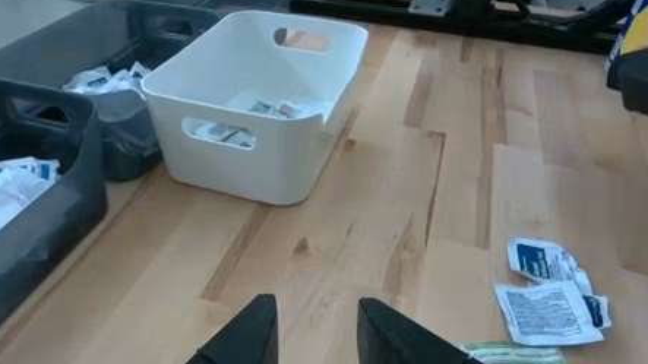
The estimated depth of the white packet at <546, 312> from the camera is 12 in.
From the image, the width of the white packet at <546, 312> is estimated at 2 in.
